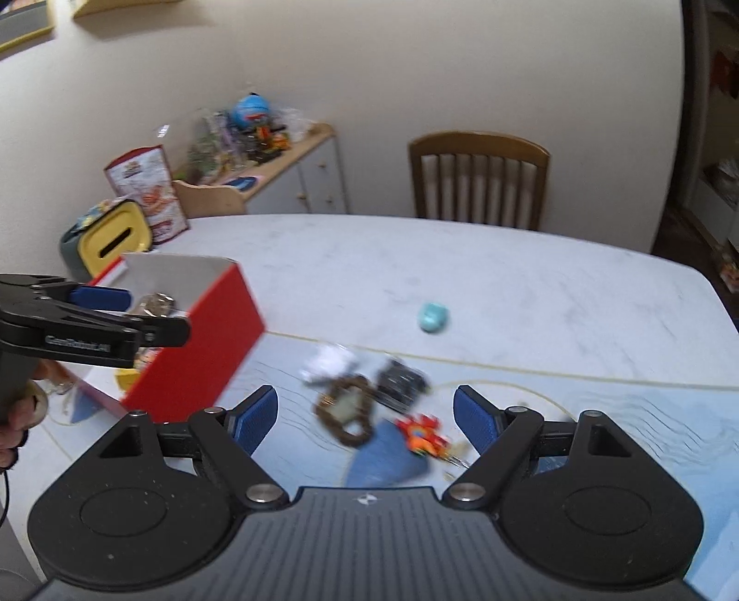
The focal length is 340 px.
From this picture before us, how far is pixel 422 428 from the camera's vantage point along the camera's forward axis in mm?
297

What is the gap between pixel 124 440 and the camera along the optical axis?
69mm

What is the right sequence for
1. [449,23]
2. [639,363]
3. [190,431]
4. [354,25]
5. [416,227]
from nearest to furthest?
[190,431] → [639,363] → [416,227] → [449,23] → [354,25]

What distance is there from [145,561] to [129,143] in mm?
1027

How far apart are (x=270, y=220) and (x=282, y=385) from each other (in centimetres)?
42.4

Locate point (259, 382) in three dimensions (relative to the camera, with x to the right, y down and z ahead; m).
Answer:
(-0.122, 0.084, 0.377)

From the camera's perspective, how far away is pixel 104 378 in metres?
0.40

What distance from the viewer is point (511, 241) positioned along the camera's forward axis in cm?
52.1

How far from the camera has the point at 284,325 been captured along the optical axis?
1.457 ft

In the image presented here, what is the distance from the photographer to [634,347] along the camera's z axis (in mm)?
331

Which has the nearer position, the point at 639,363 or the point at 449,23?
the point at 639,363

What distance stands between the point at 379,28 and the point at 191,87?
2.090 feet

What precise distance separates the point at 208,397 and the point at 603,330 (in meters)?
0.48

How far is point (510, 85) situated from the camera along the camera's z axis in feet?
2.82

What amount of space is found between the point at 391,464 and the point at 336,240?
1.302 ft

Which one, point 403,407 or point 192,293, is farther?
point 192,293

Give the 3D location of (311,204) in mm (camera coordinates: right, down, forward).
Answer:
(-171, -331, 1057)

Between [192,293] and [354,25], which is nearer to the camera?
[192,293]

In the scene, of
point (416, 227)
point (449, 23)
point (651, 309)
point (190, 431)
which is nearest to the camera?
point (190, 431)

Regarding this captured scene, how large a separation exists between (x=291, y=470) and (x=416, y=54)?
1152mm

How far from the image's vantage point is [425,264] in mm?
501

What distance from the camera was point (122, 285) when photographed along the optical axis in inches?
18.44

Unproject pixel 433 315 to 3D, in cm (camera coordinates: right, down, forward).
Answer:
(7.8, 0.7, 39.5)
